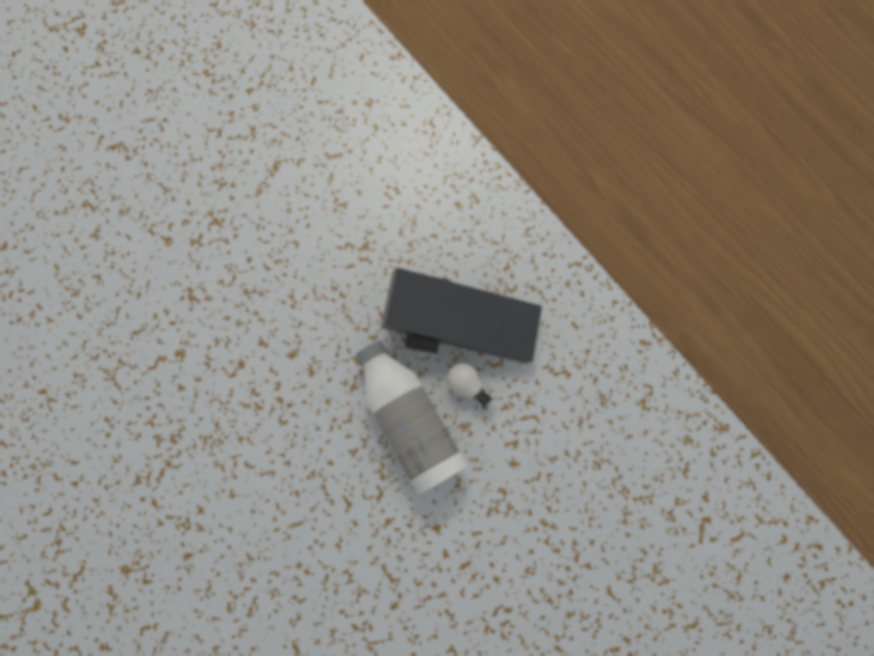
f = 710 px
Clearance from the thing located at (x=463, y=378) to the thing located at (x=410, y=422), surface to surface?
24 mm
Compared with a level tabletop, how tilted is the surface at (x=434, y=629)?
0 degrees
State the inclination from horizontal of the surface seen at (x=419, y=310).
16 degrees
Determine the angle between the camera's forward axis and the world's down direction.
11 degrees
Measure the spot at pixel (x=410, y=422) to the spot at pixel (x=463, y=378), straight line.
71 mm
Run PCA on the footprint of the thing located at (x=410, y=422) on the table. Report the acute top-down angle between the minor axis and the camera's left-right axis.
29 degrees
